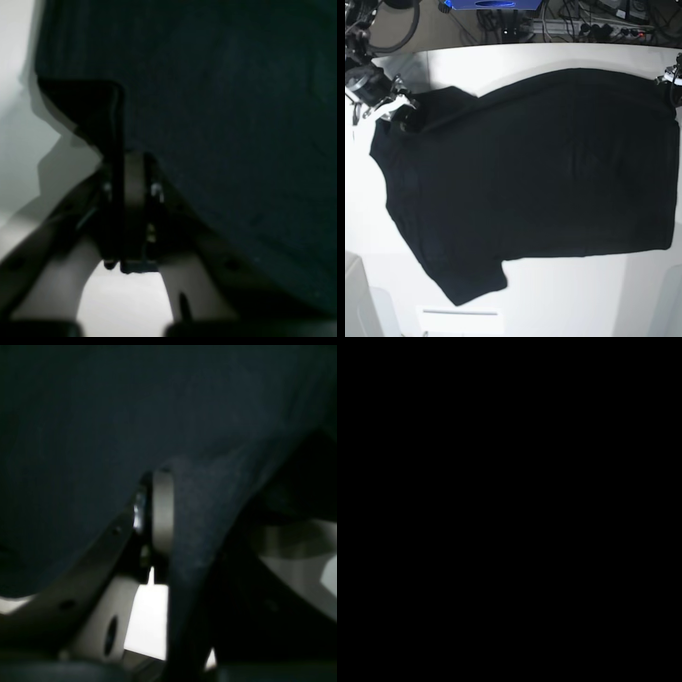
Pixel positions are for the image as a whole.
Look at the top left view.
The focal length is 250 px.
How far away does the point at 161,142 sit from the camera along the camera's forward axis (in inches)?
6.02

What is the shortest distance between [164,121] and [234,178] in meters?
0.057

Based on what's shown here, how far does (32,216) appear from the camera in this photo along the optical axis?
13.9 centimetres

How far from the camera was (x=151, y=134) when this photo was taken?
0.496ft

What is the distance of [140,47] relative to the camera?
0.152m

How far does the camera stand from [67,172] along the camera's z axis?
149 mm

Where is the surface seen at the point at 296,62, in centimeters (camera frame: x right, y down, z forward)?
(8.5, -7.2, 18.8)

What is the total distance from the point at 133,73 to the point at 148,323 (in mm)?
158

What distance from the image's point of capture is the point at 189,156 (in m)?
0.159

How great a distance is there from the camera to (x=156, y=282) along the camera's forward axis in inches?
6.47

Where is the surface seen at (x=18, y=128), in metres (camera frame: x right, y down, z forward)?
(-0.089, -0.024, 0.139)

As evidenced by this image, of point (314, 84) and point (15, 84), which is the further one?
point (314, 84)

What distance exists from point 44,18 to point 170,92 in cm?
8.9

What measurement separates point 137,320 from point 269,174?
0.127 m

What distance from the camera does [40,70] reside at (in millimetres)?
141
